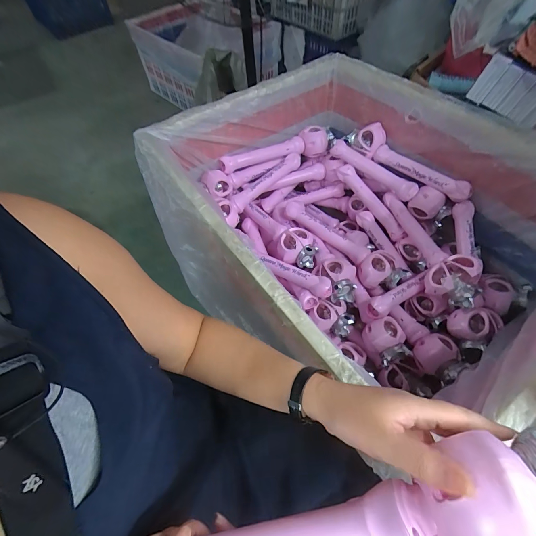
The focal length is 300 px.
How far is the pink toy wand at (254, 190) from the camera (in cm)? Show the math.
Endpoints: (225, 220), (297, 153)
Real span: about 27.8 cm
Span in the image = sqrt((297 - 225)^2 + (220 - 153)^2) = 98 px
Distance = focal length * real span / span in the image = 300 * 27.8 / 98 = 85.1 cm
